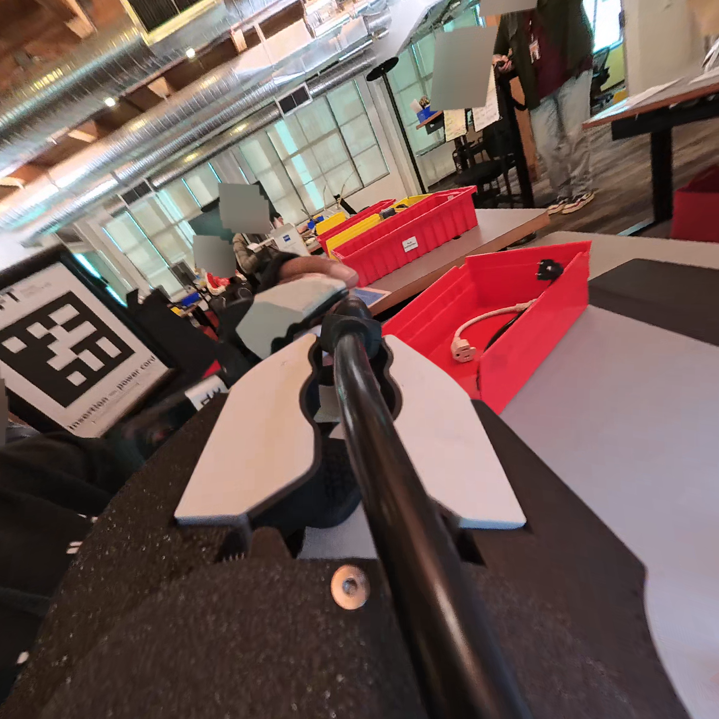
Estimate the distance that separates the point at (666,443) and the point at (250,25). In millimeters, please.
5464mm
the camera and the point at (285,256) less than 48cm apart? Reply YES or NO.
YES
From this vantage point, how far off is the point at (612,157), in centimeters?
348.3cm
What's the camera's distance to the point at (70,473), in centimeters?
31.2cm
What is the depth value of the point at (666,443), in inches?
11.9in
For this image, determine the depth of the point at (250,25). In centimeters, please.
373.7cm
